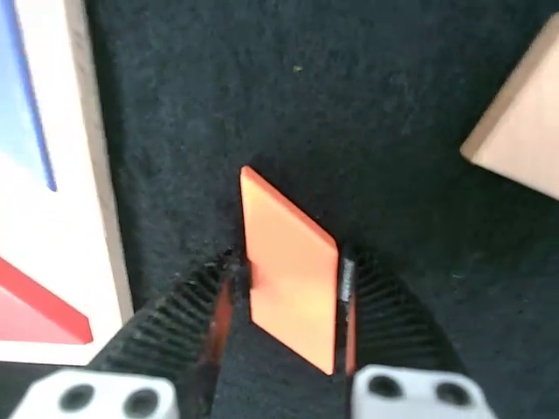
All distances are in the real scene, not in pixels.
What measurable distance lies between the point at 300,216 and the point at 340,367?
0.215 ft

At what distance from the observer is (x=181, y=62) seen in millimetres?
96

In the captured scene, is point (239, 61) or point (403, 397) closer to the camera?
point (403, 397)

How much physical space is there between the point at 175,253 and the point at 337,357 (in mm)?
67

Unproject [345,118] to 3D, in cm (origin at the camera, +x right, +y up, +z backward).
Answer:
(1.8, 2.2, -10.0)

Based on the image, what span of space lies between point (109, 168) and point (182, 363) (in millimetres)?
56

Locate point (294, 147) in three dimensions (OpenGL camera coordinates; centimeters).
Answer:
(0.5, 1.5, -10.4)

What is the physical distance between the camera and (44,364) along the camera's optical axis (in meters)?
0.145

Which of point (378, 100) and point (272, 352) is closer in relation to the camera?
point (378, 100)

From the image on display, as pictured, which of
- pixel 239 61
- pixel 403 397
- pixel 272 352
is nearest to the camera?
pixel 403 397

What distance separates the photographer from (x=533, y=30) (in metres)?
0.089

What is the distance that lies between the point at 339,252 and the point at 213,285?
0.038 meters

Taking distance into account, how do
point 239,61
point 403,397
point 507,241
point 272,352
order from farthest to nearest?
point 272,352
point 507,241
point 239,61
point 403,397

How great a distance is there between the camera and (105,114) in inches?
4.03

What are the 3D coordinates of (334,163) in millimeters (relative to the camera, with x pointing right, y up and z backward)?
(16, 11, -106)

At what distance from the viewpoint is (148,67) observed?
0.097 meters

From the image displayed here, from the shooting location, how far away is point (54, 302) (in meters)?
0.126

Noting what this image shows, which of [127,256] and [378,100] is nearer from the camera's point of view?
[378,100]

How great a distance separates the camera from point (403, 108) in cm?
9.9

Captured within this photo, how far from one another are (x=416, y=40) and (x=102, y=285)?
10.8 centimetres

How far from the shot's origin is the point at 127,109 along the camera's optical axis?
10.1 centimetres

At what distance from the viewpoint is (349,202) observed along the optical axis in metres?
0.111

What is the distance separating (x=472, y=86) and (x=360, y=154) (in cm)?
3.0
